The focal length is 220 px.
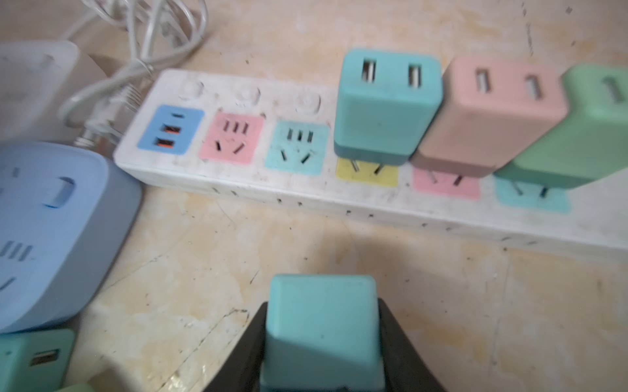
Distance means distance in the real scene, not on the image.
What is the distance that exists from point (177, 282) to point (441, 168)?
0.541 ft

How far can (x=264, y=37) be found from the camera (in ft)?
0.718

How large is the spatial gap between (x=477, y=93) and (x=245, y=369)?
114 millimetres

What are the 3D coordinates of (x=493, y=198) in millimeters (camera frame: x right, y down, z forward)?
(90, 4, 113)

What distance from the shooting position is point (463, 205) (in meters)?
0.113

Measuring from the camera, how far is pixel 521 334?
115mm

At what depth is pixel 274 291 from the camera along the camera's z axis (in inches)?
3.13

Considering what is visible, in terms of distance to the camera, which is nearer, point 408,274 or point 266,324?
point 266,324

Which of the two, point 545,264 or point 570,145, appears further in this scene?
point 545,264

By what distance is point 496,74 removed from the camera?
0.272 ft

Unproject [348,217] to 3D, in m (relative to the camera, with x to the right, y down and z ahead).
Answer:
(0.018, 0.015, 0.135)

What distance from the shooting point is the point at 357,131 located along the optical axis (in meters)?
0.102

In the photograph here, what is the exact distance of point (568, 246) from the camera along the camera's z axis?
0.368 ft

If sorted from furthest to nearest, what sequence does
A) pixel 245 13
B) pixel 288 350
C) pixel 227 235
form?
pixel 245 13 → pixel 227 235 → pixel 288 350

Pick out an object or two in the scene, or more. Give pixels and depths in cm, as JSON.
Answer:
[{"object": "teal plug", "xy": [322, 313], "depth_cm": 7.7}, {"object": "white power strip", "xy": [238, 179], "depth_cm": 12.5}]

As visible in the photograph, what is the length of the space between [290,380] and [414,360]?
0.039 metres

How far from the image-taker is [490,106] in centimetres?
7.9

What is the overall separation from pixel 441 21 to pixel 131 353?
34.0 centimetres
